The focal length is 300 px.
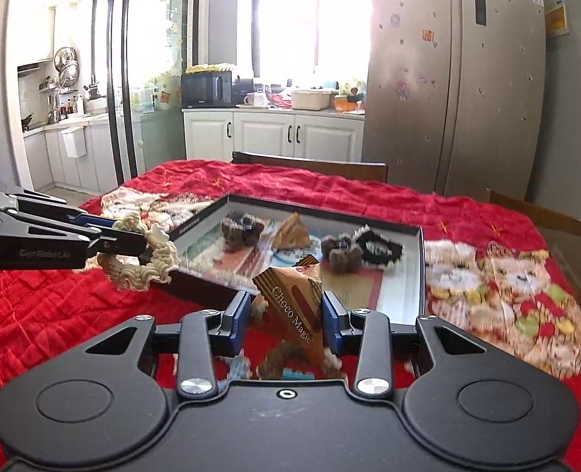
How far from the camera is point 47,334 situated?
23.9 cm

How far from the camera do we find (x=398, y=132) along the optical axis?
131.0cm

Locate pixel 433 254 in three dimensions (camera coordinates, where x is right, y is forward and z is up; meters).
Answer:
(0.210, 0.408, -0.028)

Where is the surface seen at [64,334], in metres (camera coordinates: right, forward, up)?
(-0.243, 0.245, -0.110)

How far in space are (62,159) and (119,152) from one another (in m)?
1.646

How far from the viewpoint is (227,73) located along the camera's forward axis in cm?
181.1

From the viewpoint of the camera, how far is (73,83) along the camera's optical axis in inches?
106.72

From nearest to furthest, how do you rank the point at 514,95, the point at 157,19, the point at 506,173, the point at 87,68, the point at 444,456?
the point at 444,456
the point at 514,95
the point at 506,173
the point at 157,19
the point at 87,68

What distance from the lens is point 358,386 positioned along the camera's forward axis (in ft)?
0.192

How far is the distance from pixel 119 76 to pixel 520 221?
211.7 cm

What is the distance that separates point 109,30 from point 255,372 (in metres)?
2.026

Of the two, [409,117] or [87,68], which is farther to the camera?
[87,68]

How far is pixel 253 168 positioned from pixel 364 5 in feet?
6.185

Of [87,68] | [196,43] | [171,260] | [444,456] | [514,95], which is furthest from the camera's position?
[87,68]

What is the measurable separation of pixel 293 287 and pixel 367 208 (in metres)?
0.445

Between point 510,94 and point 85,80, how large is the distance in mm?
4194

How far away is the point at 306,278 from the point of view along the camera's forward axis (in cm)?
13.5

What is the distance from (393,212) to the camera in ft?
1.755

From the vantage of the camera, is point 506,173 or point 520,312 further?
point 506,173

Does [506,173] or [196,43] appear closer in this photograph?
[506,173]

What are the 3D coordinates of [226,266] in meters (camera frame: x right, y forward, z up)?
(-0.082, 0.378, -0.039)

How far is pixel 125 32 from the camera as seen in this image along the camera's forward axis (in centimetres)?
136.6

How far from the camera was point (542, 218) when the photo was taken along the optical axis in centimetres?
59.1
